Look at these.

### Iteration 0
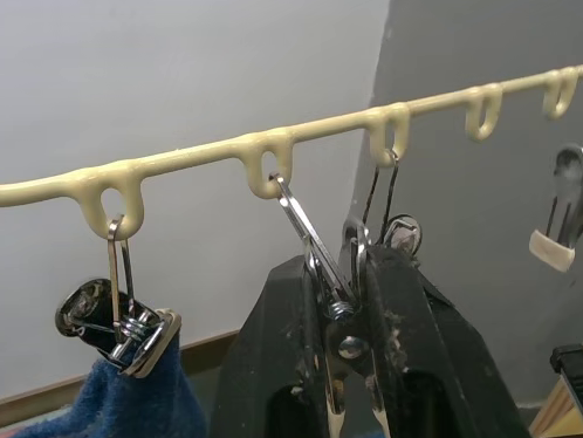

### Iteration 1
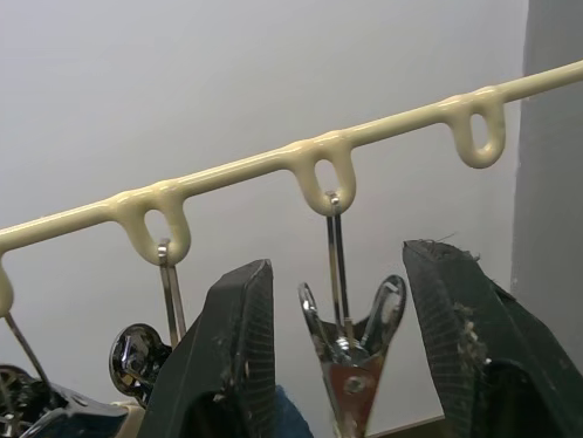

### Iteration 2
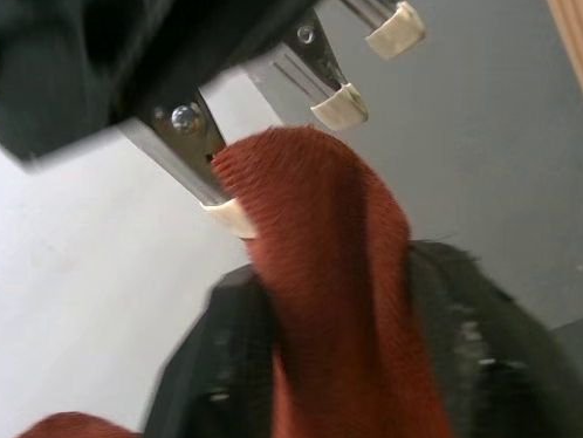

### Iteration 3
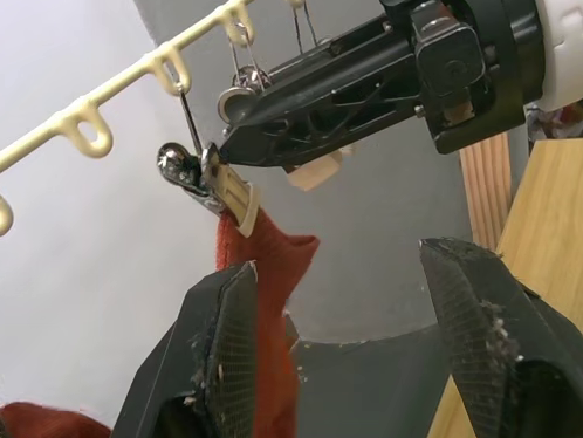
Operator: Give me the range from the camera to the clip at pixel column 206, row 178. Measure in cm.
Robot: 15.8
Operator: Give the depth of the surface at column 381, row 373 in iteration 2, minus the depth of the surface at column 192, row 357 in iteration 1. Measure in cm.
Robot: 2.2
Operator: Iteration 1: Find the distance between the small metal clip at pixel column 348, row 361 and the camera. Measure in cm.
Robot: 13.5
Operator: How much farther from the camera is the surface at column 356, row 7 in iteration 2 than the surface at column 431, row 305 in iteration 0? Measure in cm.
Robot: 7.3
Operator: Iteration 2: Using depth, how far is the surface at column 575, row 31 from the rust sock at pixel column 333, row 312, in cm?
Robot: 34.6
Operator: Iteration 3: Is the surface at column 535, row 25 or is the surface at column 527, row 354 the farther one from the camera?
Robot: surface at column 535, row 25
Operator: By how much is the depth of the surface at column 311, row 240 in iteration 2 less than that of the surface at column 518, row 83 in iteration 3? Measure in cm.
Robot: 3.8
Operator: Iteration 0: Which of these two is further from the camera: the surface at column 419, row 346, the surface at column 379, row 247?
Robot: surface at column 379, row 247
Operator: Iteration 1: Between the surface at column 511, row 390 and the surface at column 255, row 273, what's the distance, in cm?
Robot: 5.4
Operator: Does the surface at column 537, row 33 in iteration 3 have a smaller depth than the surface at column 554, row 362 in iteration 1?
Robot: no
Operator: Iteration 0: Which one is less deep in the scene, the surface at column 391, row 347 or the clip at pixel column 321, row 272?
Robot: surface at column 391, row 347
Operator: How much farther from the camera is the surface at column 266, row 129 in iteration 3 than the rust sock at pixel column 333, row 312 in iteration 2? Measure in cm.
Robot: 5.2
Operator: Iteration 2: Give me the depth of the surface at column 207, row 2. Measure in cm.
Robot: 7.9
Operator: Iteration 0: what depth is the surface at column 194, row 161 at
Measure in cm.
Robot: 10.8
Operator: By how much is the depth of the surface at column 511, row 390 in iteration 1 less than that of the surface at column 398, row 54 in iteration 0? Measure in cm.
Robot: 82.3
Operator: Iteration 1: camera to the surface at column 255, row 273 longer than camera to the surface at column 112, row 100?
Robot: no
